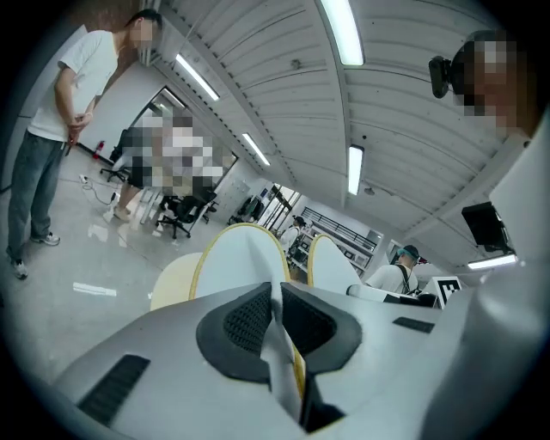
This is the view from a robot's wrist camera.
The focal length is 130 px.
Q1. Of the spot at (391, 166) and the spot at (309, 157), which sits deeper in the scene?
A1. My answer is the spot at (309, 157).

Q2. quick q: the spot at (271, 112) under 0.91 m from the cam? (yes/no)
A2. no

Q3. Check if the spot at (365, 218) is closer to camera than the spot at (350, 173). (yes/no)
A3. no

